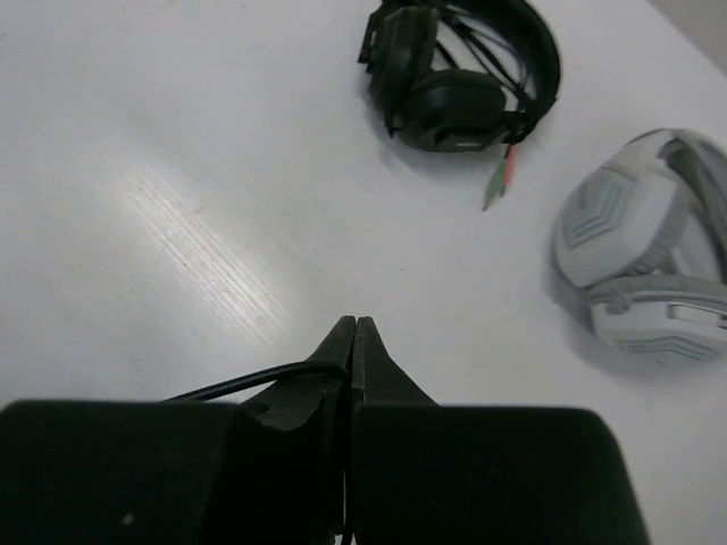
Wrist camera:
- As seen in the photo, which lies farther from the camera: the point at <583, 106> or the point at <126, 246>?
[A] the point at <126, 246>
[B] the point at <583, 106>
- B
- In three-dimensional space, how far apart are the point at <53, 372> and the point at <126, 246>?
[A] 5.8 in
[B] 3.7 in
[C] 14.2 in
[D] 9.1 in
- B
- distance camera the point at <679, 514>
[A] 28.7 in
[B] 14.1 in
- B
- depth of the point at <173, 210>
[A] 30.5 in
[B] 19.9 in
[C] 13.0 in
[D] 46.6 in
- C
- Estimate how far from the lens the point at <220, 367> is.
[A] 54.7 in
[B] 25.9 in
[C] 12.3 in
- C
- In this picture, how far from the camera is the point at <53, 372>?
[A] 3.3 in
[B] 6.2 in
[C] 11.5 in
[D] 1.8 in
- C
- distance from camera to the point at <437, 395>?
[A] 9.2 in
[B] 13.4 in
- B
